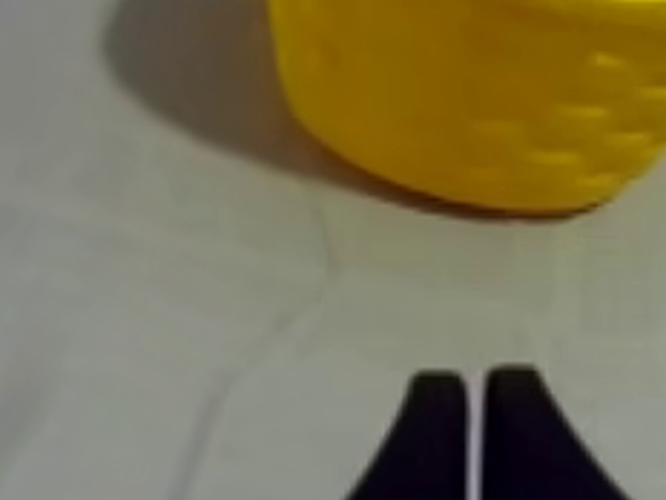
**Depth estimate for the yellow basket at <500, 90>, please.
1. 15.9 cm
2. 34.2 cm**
2

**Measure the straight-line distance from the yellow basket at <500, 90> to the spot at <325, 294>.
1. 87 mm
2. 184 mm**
1

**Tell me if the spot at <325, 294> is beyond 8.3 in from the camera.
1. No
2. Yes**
2

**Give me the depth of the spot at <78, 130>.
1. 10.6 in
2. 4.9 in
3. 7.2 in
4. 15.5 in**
4

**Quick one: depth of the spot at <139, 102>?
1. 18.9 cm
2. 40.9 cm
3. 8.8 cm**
2

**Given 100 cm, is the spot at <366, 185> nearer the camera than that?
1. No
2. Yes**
2

